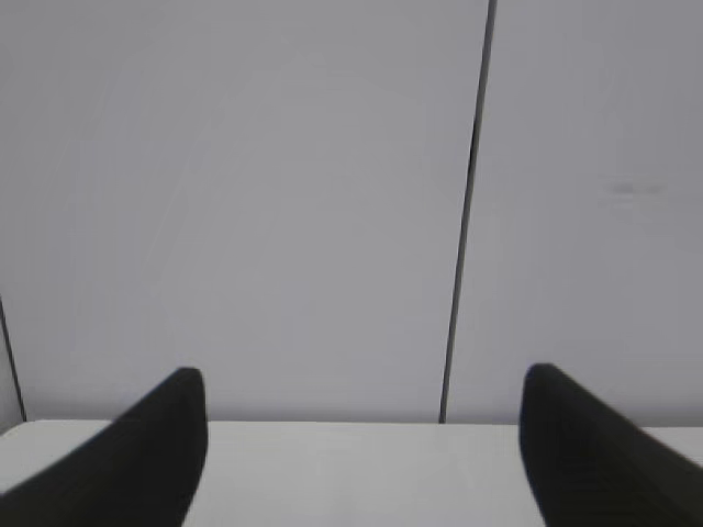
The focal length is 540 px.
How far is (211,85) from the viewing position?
407 millimetres

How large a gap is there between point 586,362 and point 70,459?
0.50 meters

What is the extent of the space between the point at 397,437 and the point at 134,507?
0.41 meters

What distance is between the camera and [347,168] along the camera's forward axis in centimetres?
43.1

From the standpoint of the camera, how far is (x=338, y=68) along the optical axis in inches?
15.82

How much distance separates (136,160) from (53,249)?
0.366 ft

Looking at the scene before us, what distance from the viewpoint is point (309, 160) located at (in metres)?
0.43

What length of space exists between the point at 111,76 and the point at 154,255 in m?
0.14

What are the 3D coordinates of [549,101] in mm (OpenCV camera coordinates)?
(150, -109, 410)

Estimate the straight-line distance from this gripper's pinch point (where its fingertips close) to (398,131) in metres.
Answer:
0.33

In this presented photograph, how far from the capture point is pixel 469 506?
404 mm

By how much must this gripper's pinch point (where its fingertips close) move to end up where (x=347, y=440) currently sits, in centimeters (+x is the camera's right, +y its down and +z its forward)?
(-0.6, 13.2, 34.3)

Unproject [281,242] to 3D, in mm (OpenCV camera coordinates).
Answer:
(-59, -3, 455)

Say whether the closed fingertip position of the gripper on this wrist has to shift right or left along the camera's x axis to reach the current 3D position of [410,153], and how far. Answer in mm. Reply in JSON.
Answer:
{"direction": "right", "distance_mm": 44}

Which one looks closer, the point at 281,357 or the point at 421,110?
the point at 421,110

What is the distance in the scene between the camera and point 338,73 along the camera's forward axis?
1.323 feet

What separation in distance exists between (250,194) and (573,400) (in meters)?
0.37

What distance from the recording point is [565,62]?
0.40m

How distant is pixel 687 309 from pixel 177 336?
45.5cm

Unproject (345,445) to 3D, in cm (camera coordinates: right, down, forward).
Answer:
(-0.5, 16.9, 45.8)

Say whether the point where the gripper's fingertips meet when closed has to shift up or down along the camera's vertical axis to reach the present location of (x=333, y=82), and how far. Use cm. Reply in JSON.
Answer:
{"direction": "up", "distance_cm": 15.7}

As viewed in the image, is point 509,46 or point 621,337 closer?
point 509,46

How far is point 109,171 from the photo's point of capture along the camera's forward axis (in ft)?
1.42

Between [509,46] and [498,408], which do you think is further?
[498,408]

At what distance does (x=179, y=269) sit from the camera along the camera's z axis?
1.526 ft
